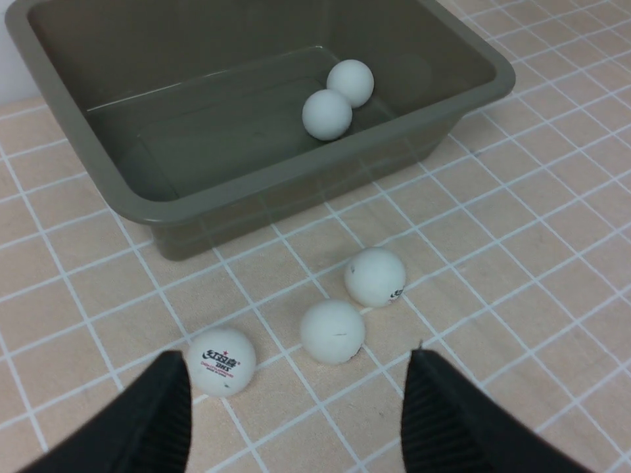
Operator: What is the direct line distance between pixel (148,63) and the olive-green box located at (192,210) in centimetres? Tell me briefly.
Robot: About 22.4 cm.
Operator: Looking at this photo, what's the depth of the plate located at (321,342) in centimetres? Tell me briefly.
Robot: There isn't a plate in this view.
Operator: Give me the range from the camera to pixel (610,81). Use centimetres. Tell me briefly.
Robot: Somewhere near 64.2 cm.
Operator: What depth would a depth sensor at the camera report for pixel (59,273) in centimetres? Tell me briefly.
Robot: The depth is 37.0 cm.
